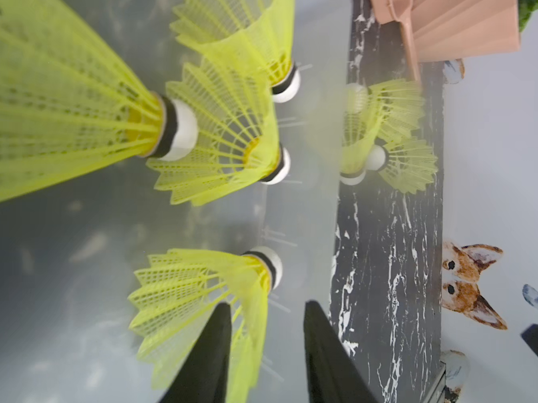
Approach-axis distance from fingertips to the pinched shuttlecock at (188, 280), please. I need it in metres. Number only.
0.04
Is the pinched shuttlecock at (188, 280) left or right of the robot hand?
left
